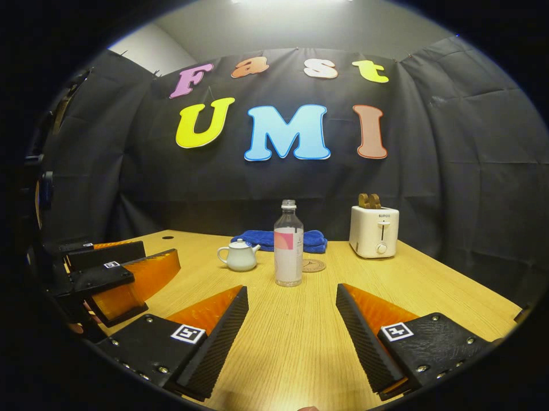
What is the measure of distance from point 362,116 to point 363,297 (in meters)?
0.758

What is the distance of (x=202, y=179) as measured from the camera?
695 mm

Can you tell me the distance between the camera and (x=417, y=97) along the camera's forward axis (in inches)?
21.22

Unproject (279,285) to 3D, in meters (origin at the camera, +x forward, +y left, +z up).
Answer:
(0.323, -0.008, -0.176)

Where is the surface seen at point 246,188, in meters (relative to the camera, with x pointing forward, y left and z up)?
(0.669, 0.106, 0.074)

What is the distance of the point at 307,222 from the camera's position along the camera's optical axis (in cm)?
65.5

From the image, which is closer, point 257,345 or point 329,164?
point 257,345

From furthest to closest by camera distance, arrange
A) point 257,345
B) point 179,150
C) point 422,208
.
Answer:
point 179,150 > point 422,208 > point 257,345

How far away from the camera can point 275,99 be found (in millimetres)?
646

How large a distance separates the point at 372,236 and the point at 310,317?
0.297 m

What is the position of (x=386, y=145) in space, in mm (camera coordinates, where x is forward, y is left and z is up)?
(594, -445, 279)

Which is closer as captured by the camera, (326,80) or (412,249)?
(412,249)

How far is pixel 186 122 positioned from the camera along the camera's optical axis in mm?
690

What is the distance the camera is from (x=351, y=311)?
0.094 metres

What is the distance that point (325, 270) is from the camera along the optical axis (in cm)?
38.3

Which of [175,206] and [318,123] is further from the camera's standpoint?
[175,206]

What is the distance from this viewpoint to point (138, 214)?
70.9cm

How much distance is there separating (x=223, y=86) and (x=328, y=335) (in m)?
1.035

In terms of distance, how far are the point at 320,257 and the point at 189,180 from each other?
613 mm

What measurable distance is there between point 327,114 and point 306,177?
1.037ft

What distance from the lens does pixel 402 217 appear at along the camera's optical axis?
597 millimetres

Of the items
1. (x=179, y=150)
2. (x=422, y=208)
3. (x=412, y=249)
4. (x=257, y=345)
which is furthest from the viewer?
(x=179, y=150)

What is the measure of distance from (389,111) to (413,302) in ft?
2.672
